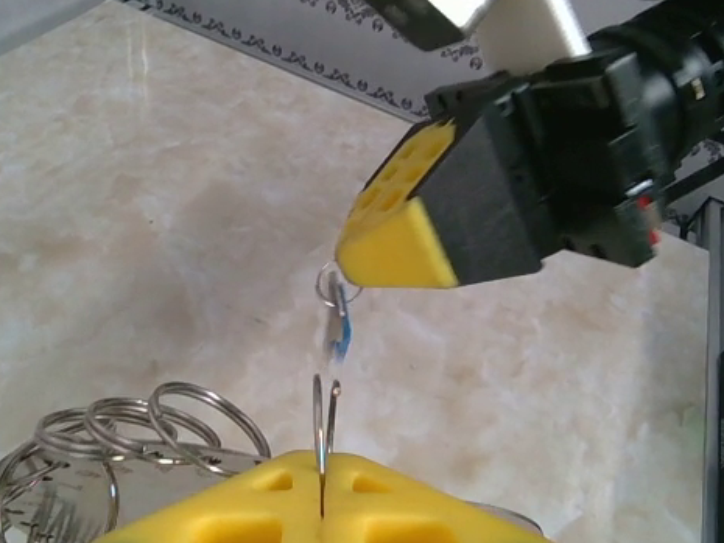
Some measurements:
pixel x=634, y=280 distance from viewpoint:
55.8 cm
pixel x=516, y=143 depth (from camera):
21.5 cm
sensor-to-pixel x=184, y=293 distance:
44.0 cm
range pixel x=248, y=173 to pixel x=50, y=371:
24.5 cm
